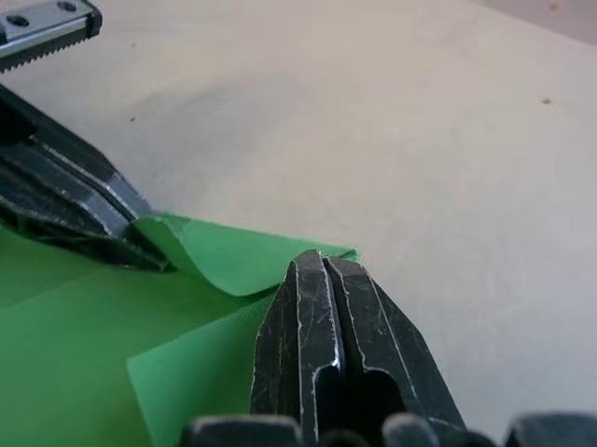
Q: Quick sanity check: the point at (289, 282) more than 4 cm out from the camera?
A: yes
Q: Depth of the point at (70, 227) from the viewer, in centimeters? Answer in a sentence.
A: In camera coordinates, the point at (70, 227) has a depth of 10.5 cm.
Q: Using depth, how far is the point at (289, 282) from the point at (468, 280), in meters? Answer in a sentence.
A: From the point at (289, 282) to the point at (468, 280) it is 0.069 m.
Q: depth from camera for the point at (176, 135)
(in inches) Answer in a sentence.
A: Looking through the camera, the point at (176, 135) is about 6.1 in away.
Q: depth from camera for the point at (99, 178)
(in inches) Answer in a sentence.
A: The camera sees the point at (99, 178) at a depth of 4.3 in.
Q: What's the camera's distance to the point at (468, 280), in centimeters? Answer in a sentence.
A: Seen from the camera, the point at (468, 280) lies at a depth of 11.5 cm.
